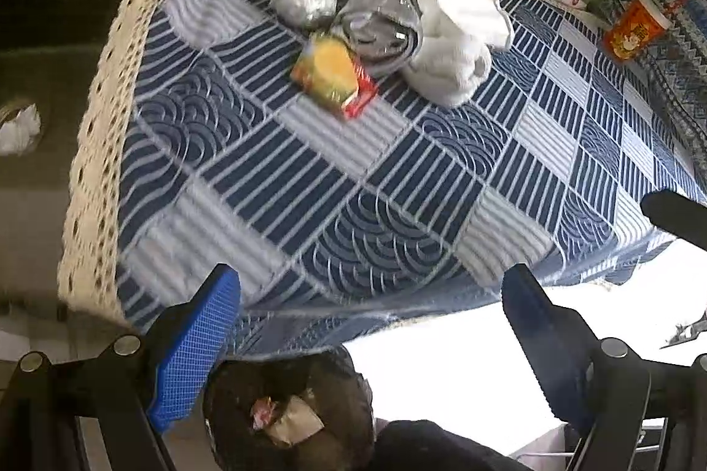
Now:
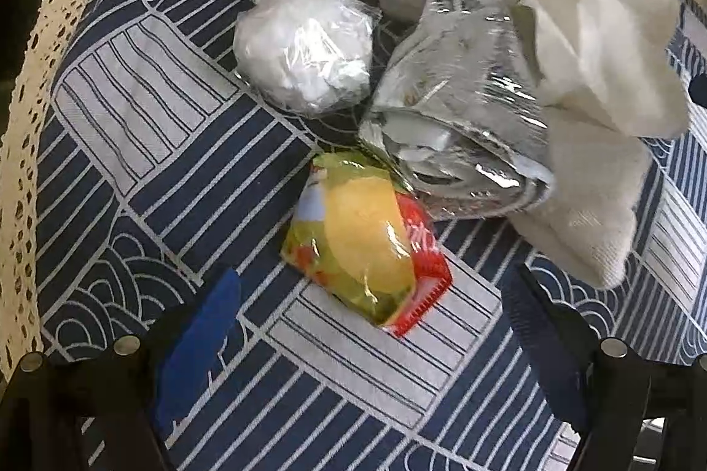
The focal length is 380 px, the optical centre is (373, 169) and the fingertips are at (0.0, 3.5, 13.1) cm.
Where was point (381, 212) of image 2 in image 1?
[341, 56]
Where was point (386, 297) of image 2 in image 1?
[343, 94]
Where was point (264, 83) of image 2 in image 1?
[284, 8]
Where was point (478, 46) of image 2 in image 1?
out of view
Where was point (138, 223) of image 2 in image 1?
[211, 59]
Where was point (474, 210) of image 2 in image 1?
[386, 63]
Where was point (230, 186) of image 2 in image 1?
[261, 53]
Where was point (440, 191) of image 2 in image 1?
[369, 50]
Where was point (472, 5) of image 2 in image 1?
out of view
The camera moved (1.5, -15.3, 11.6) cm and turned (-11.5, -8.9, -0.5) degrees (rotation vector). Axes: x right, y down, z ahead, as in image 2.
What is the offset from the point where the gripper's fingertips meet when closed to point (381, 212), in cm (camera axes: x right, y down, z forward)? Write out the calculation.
In image 1: (341, 56)
Lens distortion: small
Without the rotation = (341, 56) rotated by (11.5, 8.9, 0.5) degrees = (402, -34)
Disparity in y = -34 - 212 = -246 px
Pixels from centre = -34 - 169 = -203 px
Depth = (focal length * move down - pixels from centre * move ahead) / disparity = (380 * (-15.3) - (-203) * 11.6) / (-246) = (-5814 - (-2354.8)) / (-246) = -3459.2 / (-246) = 14.1 cm
Right of the camera = (x - centre x) * depth / focal length = (381 - 373) * 14.1 / 380 = 0.3 cm
Down from the camera = (y - centre y) * depth / focal length = (212 - 169) * 14.1 / 380 = 1.6 cm
From the fingertips = (right, down, depth) - fingertips = (0.3, 1.6, 14.1) - (0.0, 3.5, 13.1) = (0.3, -1.9, 1.0) cm
Would closing now pinch that exact spot? no
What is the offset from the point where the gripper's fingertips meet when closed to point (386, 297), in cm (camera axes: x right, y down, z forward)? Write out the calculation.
In image 1: (343, 94)
Lens distortion: small
Without the rotation = (343, 94) rotated by (11.5, 8.9, 0.5) degrees = (403, 10)
Disparity in y = 10 - 297 = -287 px
Pixels from centre = 10 - 169 = -159 px
Depth = (focal length * move down - pixels from centre * move ahead) / disparity = (380 * (-15.3) - (-159) * 11.6) / (-287) = (-5814 - (-1844.4)) / (-287) = -3969.6 / (-287) = 13.8 cm
Right of the camera ≈ 0.5 cm
Down from the camera ≈ 4.8 cm
From the fingertips = (right, down, depth) - fingertips = (0.5, 4.8, 13.8) - (0.0, 3.5, 13.1) = (0.5, 1.3, 0.7) cm
Would closing now pinch that exact spot? maybe
